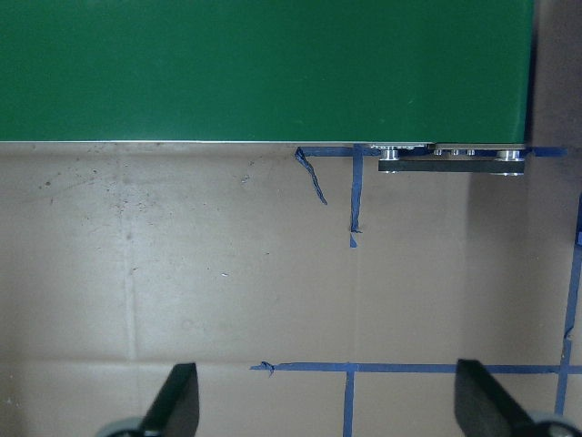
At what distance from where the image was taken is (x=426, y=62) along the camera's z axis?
358 mm

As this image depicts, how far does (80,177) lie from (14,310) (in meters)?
0.174

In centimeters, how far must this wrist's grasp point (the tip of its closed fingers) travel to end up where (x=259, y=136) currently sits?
24.9

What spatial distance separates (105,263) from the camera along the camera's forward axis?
0.463 m

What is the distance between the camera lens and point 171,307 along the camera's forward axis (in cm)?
47.0

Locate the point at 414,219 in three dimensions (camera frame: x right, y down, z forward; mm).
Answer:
(128, 1, 448)

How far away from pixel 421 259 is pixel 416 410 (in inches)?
6.93

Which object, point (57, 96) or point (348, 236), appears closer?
point (57, 96)

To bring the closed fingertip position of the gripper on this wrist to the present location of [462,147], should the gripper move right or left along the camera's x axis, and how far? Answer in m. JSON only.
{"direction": "right", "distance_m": 0.134}

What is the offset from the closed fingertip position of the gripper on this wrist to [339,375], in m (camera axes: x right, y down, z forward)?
(0.041, 0.119, 0.317)

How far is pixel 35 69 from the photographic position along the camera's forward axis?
0.366 meters

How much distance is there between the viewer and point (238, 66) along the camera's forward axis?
36.2 cm

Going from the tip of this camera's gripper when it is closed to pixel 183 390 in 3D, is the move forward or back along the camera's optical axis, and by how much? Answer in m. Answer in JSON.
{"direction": "back", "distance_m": 0.032}

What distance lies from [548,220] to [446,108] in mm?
187

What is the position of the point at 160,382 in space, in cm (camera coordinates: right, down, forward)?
(-15.2, 18.8, 48.4)

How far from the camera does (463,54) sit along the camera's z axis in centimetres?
35.6

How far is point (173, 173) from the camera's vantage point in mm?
447

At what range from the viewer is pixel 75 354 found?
0.481 m

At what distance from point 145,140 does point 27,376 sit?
1.078 feet

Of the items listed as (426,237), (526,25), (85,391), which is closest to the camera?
(526,25)

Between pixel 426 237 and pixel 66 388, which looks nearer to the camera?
pixel 426 237

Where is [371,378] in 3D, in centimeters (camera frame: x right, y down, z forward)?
(8.9, 18.0, 47.7)

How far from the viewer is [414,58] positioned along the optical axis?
35.7 cm

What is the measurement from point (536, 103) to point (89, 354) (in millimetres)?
551

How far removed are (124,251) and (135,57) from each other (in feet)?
0.674

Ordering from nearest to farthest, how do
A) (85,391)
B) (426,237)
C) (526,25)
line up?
(526,25) < (426,237) < (85,391)

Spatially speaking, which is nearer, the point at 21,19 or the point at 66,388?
the point at 21,19
